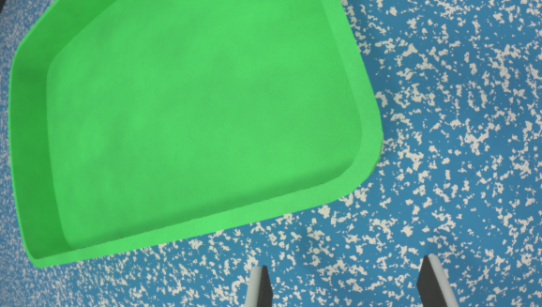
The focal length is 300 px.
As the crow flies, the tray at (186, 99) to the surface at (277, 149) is 6.9 cm.
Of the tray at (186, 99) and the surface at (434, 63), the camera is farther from the tray at (186, 99).
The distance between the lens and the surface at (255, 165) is 16.3 cm.
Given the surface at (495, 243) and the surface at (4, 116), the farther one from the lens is the surface at (4, 116).
